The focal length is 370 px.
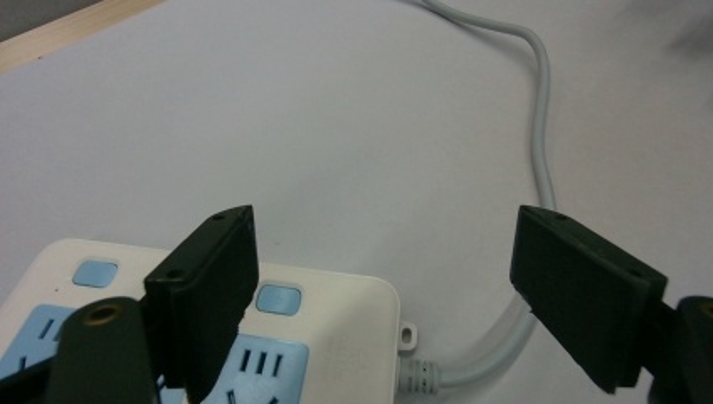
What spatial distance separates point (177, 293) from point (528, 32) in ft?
1.058

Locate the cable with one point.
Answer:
(542, 143)

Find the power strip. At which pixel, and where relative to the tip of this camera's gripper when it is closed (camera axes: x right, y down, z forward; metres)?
(337, 324), offset (-0.017, 0.041, 0.033)

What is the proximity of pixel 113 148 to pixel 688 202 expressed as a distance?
14.11 inches

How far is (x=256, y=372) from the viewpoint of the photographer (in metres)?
0.136

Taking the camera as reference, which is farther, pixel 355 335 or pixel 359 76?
pixel 359 76

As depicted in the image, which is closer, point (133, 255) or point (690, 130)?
point (133, 255)

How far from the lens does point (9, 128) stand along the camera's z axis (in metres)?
0.251

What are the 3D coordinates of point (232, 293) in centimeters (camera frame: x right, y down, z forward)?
(-2.8, 2.0, 8.1)

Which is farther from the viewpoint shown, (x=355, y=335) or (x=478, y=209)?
(x=478, y=209)

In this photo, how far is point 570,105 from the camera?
10.18 inches

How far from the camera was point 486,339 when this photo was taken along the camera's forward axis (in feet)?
0.563

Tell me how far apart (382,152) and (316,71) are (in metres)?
0.095

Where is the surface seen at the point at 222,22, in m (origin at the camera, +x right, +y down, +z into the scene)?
(-0.118, -0.159, 0.320)

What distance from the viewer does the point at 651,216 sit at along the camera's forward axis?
0.682ft

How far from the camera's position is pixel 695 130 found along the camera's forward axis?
9.58 inches

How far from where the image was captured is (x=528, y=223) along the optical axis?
0.296 ft

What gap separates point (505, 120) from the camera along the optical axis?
0.820ft

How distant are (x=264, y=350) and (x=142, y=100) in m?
0.219
